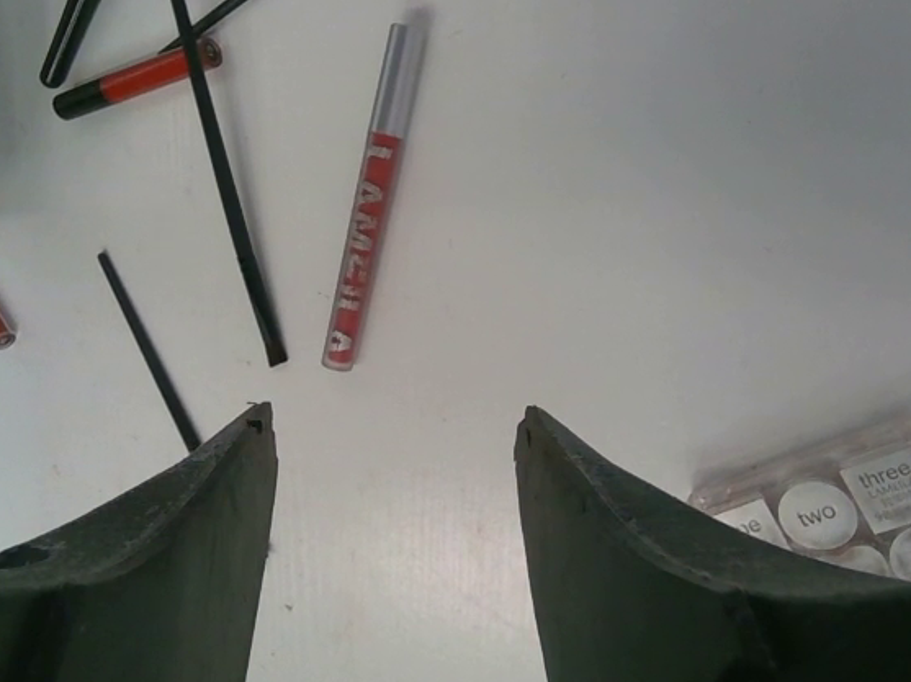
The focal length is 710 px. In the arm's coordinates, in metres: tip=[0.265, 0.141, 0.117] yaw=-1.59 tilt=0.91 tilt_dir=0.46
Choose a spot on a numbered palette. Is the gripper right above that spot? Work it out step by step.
Numbered palette: pixel (852, 501)
Going straight down, the gripper lands at: (560, 354)
Error right in the image: about 0.090 m
Error up in the image: about -0.034 m
Image right, in the arm's axes = (cos(yaw), sin(yaw)) = (cos(-1.59), sin(-1.59)) = (-0.019, -1.000)
Image up, in the arm's axes = (-sin(yaw), cos(yaw)) = (1.000, -0.019)
Move = error right * image right + error up * image up = 0.090 * (-0.019, -1.000) + (-0.034) * (1.000, -0.019) = (-0.036, -0.089) m
Target = tip + move = (0.265, 0.141) + (-0.036, -0.089) = (0.229, 0.052) m
Length of the move = sqrt((-0.036)^2 + (-0.089)^2) = 0.096 m
Lined up (within 0.02 m)? 0.096 >= 0.02, so no
